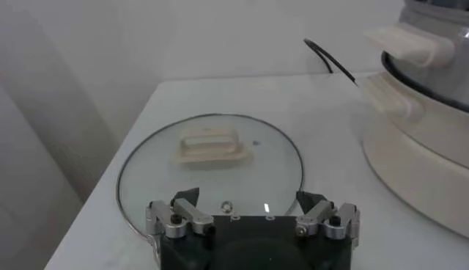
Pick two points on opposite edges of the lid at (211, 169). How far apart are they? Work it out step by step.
Actual size: about 28.5 cm
Endpoints: (117, 183), (300, 156)
Apparent size = sqrt((300 - 117)^2 + (183 - 156)^2) = 185 px
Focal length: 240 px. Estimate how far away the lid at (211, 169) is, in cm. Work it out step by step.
Depth = focal length * actual size / apparent size = 240 * 28.5 / 185 = 37.0 cm
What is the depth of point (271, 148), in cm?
40.1
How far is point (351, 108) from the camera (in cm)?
49.1
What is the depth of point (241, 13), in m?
0.55
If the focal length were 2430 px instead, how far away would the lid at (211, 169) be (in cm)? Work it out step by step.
Depth = focal length * actual size / apparent size = 2430 * 28.5 / 185 = 374.4 cm
